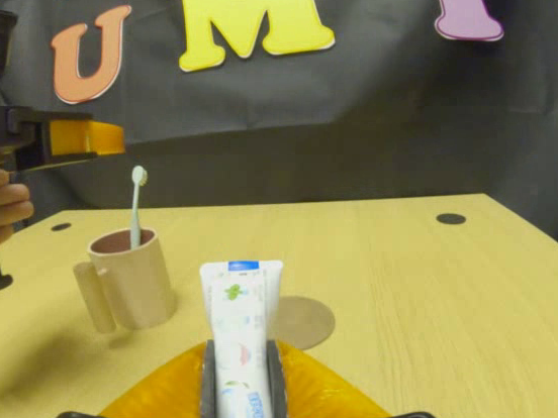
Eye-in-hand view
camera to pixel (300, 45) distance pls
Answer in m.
0.555 m.
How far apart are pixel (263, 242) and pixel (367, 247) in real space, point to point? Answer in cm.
14.7 cm.
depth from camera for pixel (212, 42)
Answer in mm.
592 mm.
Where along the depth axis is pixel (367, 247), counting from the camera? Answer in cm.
41.1 cm.
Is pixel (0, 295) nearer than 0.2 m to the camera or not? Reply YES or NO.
NO.
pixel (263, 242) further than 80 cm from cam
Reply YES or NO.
NO.
